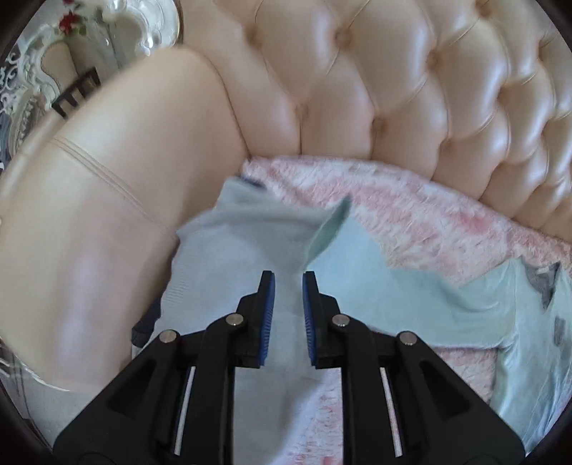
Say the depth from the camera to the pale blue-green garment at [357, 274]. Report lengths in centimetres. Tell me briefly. Around 27.1 centimetres.
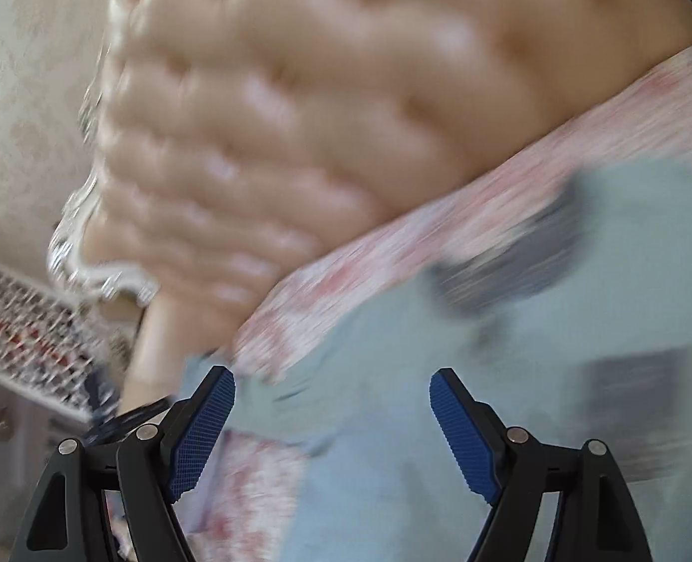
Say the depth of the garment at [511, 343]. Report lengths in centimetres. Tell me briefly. Around 15.2 centimetres.
